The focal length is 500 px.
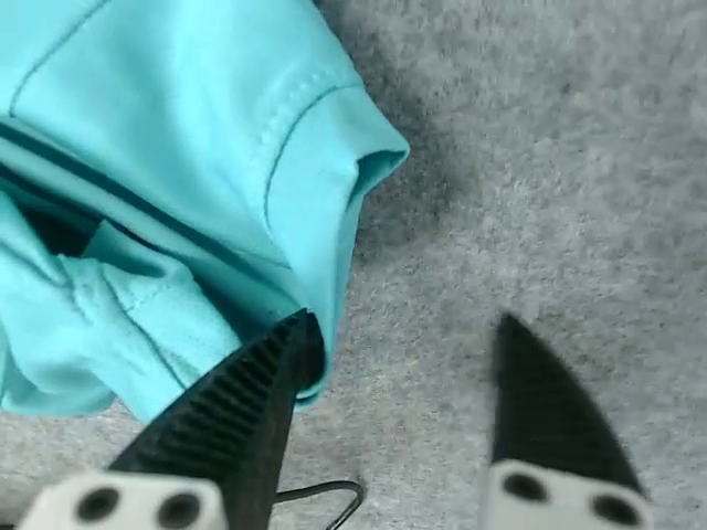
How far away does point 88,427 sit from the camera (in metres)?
0.245

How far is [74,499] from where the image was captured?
2.87 inches

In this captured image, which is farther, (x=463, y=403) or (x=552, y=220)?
(x=463, y=403)

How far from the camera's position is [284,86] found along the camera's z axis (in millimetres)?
130

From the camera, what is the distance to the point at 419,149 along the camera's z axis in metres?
0.149

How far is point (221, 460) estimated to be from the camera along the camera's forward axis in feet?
0.283

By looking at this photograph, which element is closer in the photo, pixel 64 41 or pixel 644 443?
pixel 64 41

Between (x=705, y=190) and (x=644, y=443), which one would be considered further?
(x=644, y=443)

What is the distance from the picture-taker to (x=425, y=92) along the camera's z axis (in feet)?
0.457

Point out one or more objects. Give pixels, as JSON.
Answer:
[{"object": "sleeve", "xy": [322, 166]}]

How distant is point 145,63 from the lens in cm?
14.3

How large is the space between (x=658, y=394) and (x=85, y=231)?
0.698 feet

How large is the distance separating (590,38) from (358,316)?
112mm

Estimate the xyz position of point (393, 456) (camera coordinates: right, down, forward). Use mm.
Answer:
(21, 89, 225)

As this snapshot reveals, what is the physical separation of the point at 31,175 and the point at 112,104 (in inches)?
1.55

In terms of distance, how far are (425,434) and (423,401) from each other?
0.79 inches

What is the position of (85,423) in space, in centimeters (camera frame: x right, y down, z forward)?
(-12.6, 7.9, 24.3)

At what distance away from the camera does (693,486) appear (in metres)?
0.208
